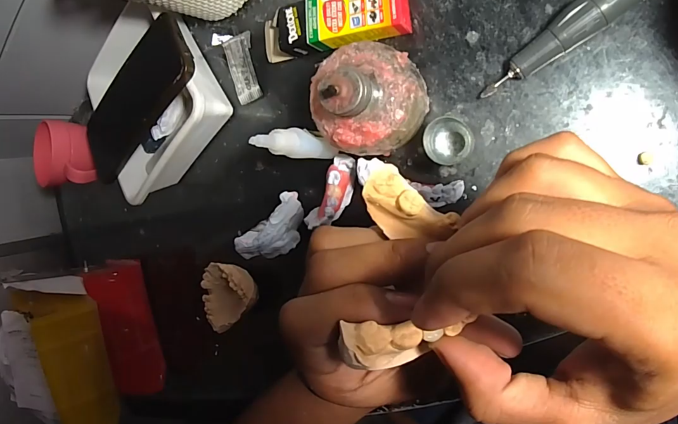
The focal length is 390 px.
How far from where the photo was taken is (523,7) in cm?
22.4

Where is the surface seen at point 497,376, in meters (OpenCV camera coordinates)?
(0.053, 0.058, 0.119)

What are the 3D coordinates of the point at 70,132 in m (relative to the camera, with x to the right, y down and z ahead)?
(-0.328, -0.091, 0.384)

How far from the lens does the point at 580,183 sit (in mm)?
105

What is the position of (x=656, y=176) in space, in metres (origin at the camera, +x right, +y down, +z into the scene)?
(0.211, -0.022, 0.196)

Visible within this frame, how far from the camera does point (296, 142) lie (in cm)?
25.9

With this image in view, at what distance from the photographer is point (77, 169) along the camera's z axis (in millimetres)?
384

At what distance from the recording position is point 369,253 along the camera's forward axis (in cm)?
14.9

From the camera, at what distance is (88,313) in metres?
0.332

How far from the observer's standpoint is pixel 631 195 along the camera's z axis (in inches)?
3.88

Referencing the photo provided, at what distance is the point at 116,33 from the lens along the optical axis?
1.118ft

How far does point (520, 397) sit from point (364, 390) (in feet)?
0.259

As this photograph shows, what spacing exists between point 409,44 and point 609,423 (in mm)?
266

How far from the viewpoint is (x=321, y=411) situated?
251 mm
